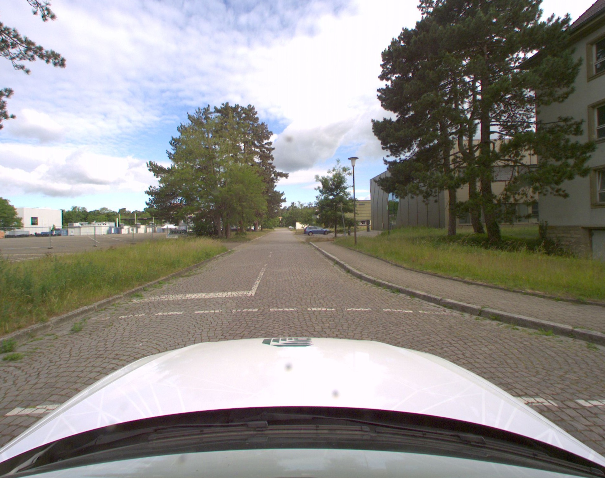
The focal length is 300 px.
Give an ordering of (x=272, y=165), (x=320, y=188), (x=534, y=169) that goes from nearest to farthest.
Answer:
(x=534, y=169) < (x=320, y=188) < (x=272, y=165)

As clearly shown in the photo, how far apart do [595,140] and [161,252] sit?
23.1 m

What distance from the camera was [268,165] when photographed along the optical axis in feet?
150

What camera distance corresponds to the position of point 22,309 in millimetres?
4855

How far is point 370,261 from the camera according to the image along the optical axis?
1190 cm

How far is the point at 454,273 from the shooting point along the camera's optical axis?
27.7ft

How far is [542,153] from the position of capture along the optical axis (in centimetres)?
1460

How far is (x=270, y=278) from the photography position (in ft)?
29.2

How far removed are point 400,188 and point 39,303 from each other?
17.2 metres

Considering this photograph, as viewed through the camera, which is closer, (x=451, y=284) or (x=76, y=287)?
(x=76, y=287)

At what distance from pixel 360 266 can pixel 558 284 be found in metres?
5.40

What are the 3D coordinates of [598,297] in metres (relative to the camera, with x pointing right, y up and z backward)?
(5.32, -1.02, -5.87)

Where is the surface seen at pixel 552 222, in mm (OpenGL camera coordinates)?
(15896, 1084, -20371)

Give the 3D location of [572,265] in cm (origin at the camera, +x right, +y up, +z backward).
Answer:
(650, -60, -778)

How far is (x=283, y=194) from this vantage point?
233ft

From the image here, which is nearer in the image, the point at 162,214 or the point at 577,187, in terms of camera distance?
the point at 577,187

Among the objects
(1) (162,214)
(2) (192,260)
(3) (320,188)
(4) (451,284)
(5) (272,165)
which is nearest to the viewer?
(4) (451,284)

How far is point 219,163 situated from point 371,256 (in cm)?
2328

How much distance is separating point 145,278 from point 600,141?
76.1ft

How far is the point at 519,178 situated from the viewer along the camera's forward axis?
15.5 m

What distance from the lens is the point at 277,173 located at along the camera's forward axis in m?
44.9

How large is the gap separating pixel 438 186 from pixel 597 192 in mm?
8833
